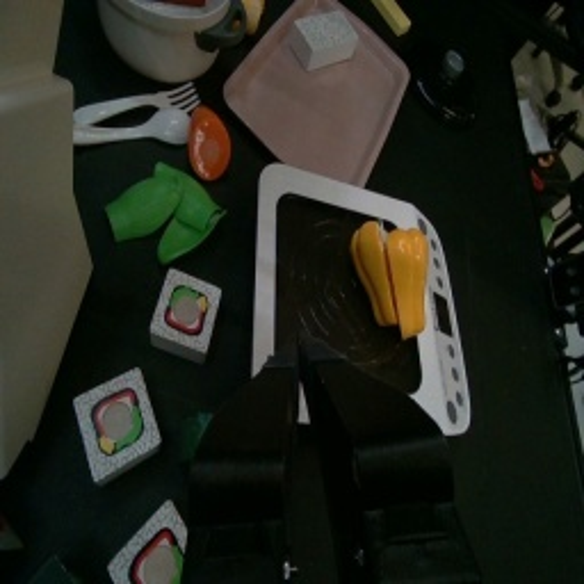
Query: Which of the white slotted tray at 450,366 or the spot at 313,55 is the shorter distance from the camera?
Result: The white slotted tray at 450,366.
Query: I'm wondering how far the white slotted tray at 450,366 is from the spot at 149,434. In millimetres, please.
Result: 221 millimetres.
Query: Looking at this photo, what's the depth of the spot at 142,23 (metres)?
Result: 0.268 metres.
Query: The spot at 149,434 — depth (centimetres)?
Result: 19.9 centimetres.
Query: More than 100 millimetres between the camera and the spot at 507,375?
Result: Yes.
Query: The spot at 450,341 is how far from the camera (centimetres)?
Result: 29.1 centimetres.
